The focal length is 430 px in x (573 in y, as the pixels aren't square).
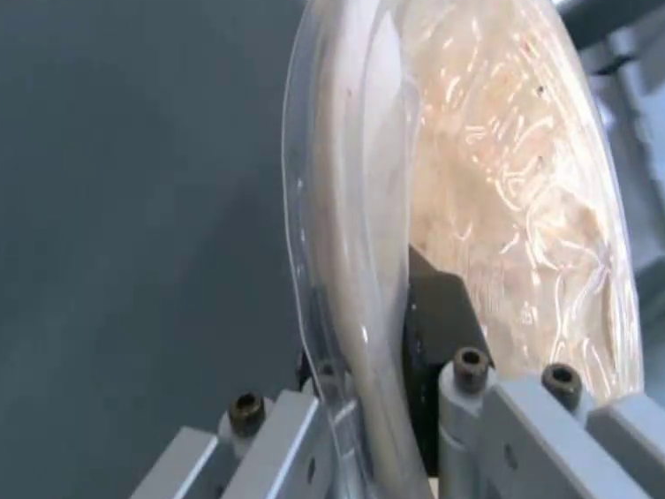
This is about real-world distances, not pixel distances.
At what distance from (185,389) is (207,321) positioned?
0.025 meters

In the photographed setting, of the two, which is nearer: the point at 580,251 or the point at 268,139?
the point at 580,251

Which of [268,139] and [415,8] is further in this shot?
[268,139]

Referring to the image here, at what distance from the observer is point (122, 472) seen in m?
0.163

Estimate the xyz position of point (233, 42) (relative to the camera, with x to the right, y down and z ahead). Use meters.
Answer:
(-0.058, -0.091, 0.253)

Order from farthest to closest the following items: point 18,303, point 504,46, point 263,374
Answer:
point 263,374 → point 504,46 → point 18,303

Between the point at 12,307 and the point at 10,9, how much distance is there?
88 mm

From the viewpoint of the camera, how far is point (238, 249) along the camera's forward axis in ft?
0.739

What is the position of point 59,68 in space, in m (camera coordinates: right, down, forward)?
(-0.111, -0.055, 0.176)

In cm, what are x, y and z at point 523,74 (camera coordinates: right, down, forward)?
(8.5, -5.8, 18.8)

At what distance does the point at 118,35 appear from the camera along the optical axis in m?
0.198

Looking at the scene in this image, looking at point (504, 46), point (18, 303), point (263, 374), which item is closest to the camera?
point (18, 303)

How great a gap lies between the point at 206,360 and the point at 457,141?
0.134m

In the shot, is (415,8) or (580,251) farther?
(580,251)

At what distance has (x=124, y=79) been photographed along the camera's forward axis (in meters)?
0.196

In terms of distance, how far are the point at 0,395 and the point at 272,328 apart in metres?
0.118

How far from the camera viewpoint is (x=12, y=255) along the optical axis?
151mm

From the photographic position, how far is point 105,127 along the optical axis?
0.185 meters

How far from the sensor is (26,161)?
15.9 centimetres

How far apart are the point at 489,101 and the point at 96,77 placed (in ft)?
0.563

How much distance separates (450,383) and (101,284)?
13.8 centimetres

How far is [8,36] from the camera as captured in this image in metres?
0.164

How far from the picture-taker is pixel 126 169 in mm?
189
